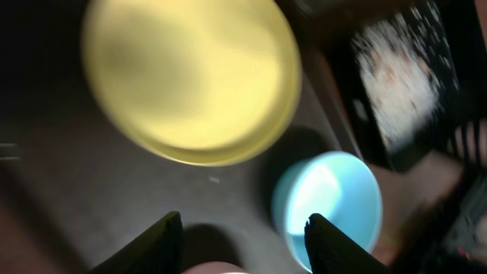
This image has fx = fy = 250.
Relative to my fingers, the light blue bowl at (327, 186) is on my right.
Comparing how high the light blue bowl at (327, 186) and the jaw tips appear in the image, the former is higher.
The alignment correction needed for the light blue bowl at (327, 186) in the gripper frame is 9.6 centimetres right and 10.6 centimetres down.
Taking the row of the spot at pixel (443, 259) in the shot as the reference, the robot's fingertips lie above it.
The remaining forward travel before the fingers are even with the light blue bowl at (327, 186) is 16.2 centimetres.
